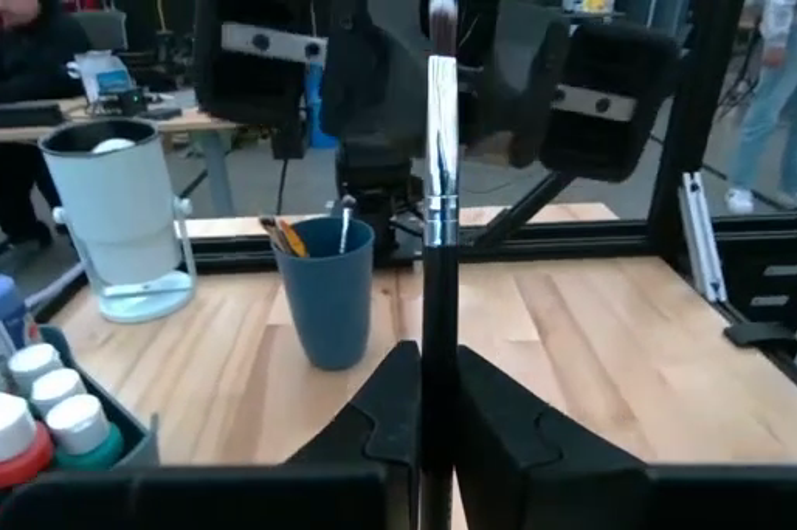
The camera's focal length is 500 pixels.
<question>Can you tell me whether the blue cup near [327, 295] or the dark-handled brush near [436, 233] is closer to the camera? Reply in plain English.</question>
<answer>Pretty sure it's the dark-handled brush.</answer>
<question>would the blue cup near [327, 295] be more than 5 inches across</question>
<answer>No</answer>
<question>Need the blue cup near [327, 295]'s length. Reply in plain English.</question>
<answer>Approximately 5.5 inches.</answer>
<question>How much distance lies between the dark-handled brush near [436, 233] and the blue cup near [327, 295], point to point? Reply in plain English.</question>
<answer>12.6 inches or so.</answer>
